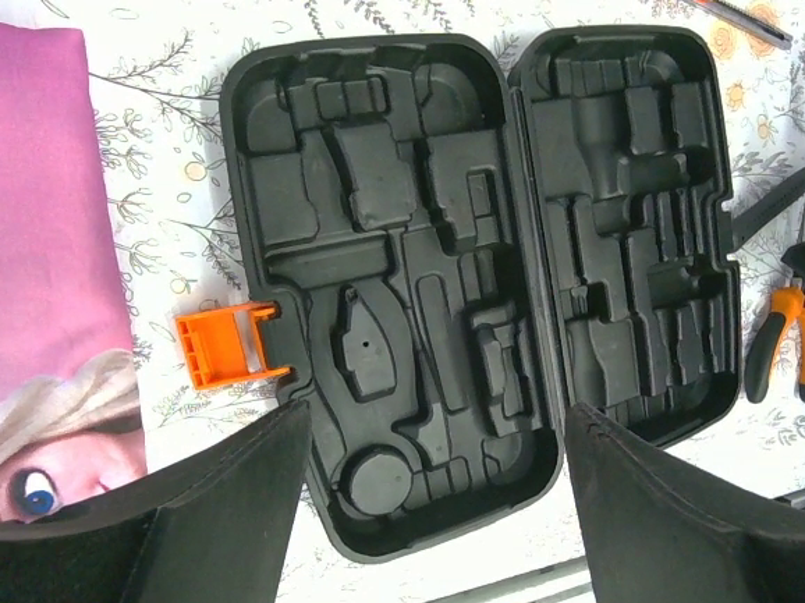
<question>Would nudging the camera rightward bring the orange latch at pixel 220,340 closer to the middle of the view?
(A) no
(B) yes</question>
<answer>A</answer>
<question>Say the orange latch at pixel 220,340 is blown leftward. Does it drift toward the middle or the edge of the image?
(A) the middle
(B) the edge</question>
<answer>B</answer>
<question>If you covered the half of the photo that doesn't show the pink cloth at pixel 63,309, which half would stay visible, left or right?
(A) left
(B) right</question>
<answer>A</answer>
